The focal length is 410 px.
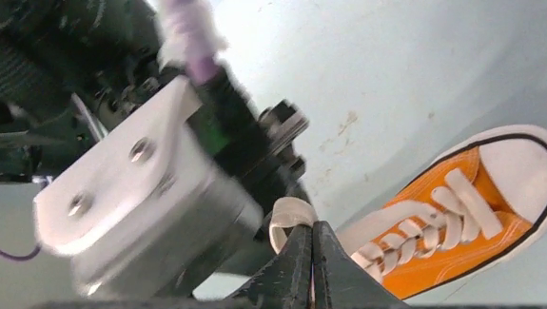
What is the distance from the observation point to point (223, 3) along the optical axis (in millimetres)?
464

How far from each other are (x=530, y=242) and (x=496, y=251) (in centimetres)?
2.4

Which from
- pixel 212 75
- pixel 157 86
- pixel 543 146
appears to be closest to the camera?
pixel 212 75

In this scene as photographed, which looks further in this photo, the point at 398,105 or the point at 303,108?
the point at 303,108

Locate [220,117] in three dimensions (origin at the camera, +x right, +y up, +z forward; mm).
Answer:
(-13, 9, 102)

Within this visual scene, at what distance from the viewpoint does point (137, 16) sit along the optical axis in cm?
18.5

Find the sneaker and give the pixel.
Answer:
(468, 211)

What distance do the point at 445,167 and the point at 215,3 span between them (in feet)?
1.04

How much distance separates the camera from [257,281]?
0.09 metres

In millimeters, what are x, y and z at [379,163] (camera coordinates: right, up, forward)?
(93, -8, 355)

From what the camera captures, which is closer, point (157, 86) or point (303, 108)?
point (157, 86)

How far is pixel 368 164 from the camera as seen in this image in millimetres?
360

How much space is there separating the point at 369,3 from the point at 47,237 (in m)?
0.34

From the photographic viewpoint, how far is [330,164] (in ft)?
1.25

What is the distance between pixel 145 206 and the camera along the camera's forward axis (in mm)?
94

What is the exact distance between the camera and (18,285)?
2.174 feet

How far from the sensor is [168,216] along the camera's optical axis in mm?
93
